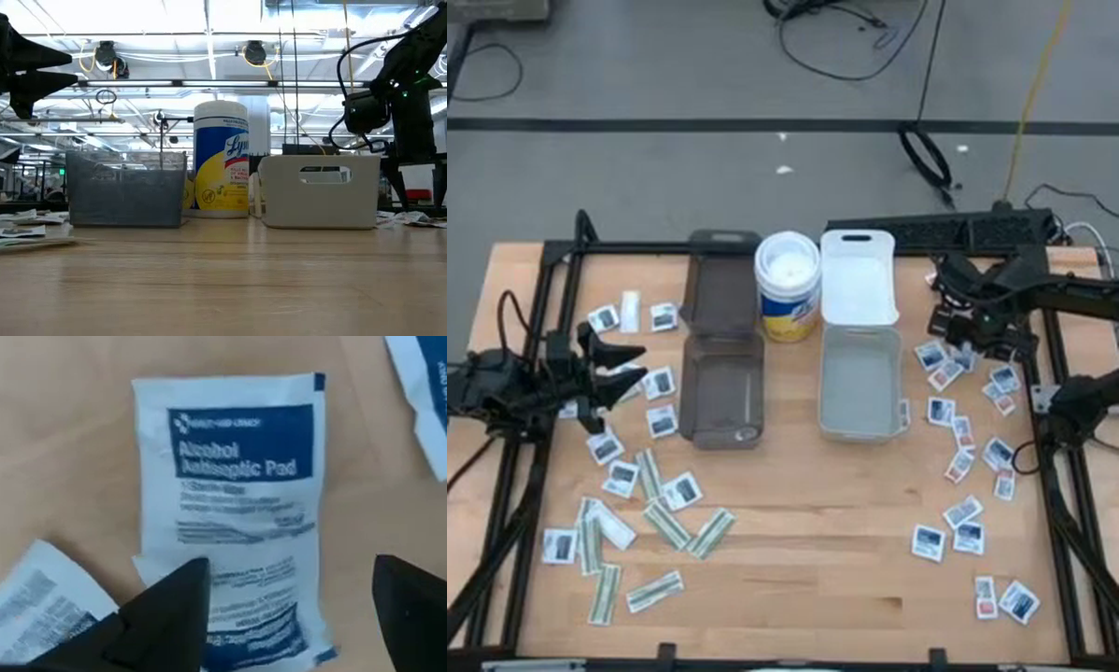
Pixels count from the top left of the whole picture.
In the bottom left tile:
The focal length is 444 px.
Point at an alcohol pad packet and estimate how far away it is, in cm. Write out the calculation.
Position in the image: (234, 502)
Opposite edges: (142, 535), (319, 529)
Size in pixels = √((319 − 142)² + (535 − 529)²) = 177 px
Actual size ≈ 4.8 cm
Depth = focal length × actual size / size in pixels = 444 × 4.8 / 177 = 12.0 cm
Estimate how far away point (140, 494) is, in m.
0.116
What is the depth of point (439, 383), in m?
0.110
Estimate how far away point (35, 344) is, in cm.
10.5
